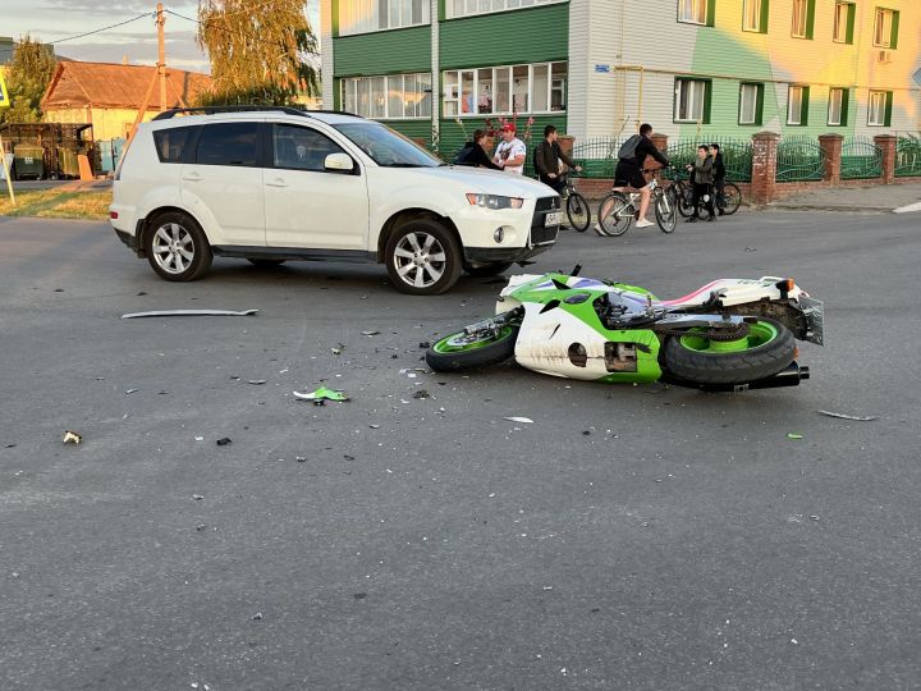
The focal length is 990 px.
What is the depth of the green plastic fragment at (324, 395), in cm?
625.4
